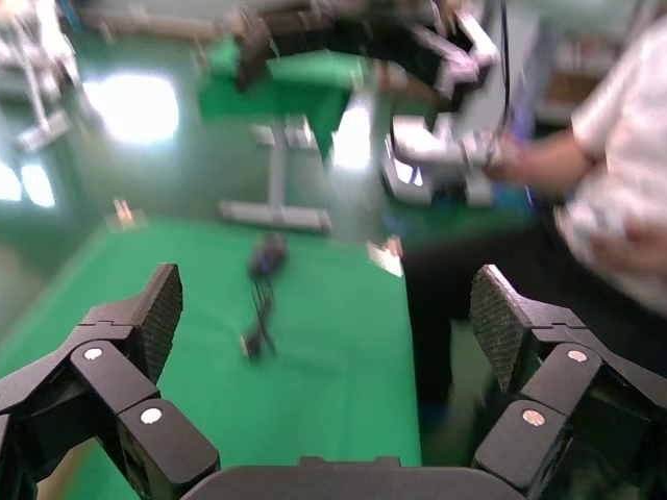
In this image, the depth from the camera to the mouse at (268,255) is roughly 28.3 inches.
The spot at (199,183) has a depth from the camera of 83.0 inches.
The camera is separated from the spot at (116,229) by 28.6 inches.
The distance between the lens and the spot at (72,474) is 17.8 inches.
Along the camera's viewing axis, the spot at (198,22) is 146.8 inches out.
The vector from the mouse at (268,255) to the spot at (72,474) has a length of 15.4 inches.
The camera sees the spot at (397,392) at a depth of 23.1 inches.
